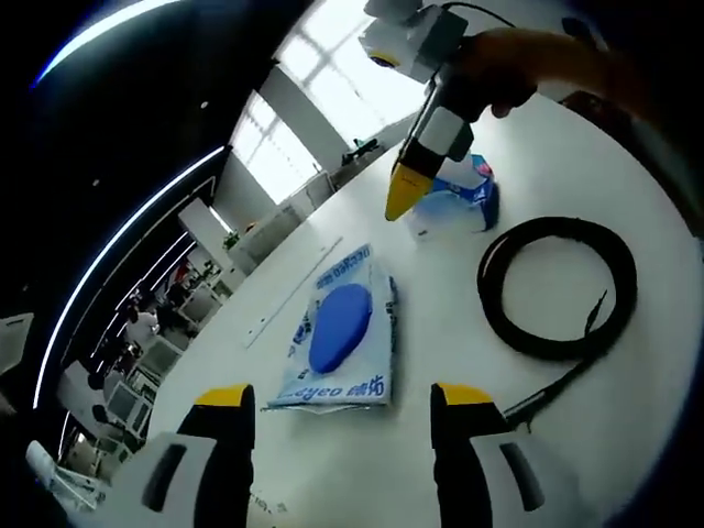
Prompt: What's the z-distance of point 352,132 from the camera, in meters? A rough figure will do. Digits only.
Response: 2.2

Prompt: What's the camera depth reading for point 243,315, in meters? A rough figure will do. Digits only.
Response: 0.5

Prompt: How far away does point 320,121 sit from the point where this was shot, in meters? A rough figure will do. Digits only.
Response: 2.3

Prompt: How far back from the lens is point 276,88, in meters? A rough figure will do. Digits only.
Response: 2.1

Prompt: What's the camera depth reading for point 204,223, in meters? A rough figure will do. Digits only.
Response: 4.1

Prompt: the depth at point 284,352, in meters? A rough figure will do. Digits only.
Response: 0.3

